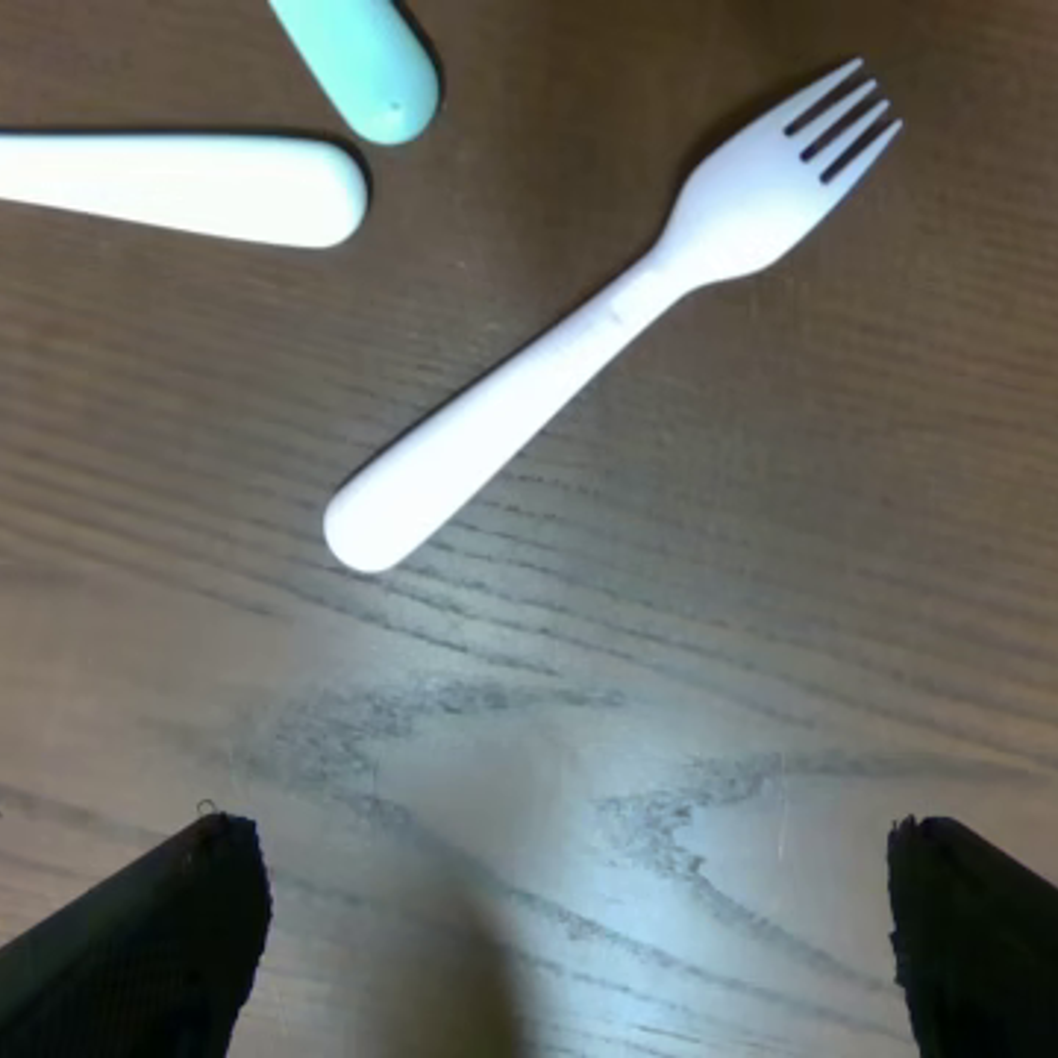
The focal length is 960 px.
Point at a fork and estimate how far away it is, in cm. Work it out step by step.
Location: (765, 189)
Opposite edges: (338, 554), (872, 97)
Apparent size = sqrt((872 - 338)^2 + (554 - 97)^2) = 703 px
True size ≈ 15.8 cm
Distance = focal length * true size / apparent size = 960 * 15.8 / 703 = 21.6 cm
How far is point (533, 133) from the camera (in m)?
0.208
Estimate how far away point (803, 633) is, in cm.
23.5
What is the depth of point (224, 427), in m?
0.227
